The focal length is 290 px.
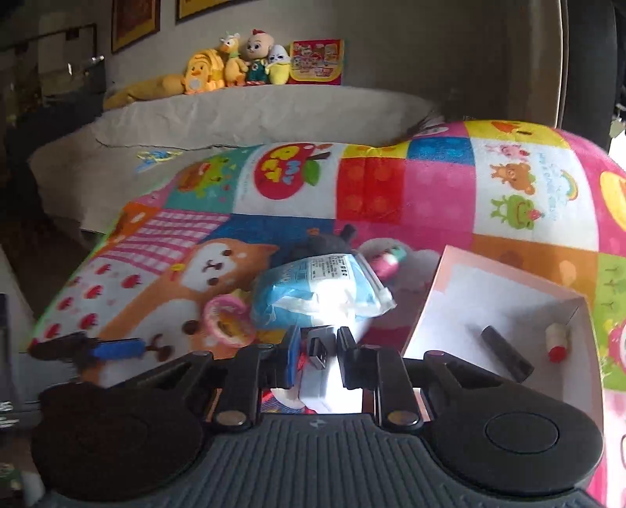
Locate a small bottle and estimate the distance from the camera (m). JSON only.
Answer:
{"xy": [556, 340], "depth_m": 0.237}

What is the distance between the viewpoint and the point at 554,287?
25.1 cm

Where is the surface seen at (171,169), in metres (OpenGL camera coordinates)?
(-0.583, 0.378, -1.029)

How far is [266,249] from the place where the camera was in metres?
0.41

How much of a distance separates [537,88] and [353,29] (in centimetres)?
79.7

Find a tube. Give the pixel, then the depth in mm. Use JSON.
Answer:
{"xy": [507, 354], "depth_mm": 245}

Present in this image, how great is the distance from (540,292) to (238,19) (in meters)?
1.59

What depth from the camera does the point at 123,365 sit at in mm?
241

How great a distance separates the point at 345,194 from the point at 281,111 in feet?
2.58

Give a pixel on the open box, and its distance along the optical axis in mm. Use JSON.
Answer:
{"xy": [505, 281], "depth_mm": 282}

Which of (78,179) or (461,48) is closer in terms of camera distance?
(461,48)

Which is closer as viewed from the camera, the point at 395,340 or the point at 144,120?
the point at 395,340

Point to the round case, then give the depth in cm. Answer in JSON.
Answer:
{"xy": [227, 324], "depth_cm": 26.3}

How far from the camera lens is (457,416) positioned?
0.173ft

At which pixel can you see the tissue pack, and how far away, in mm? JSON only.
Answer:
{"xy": [321, 297], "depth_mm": 238}

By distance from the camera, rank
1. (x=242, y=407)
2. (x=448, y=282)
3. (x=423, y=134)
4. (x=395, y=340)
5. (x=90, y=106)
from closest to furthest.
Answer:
1. (x=242, y=407)
2. (x=395, y=340)
3. (x=448, y=282)
4. (x=423, y=134)
5. (x=90, y=106)

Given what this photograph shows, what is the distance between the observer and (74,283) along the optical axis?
0.35 meters

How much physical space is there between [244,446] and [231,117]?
1.29m

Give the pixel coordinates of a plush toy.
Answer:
(325, 244)

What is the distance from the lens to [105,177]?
3.372 feet

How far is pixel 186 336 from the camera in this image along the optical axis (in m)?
0.28

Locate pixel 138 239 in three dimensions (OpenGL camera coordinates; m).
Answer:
(-0.333, 0.046, -0.472)

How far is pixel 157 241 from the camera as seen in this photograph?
1.442ft
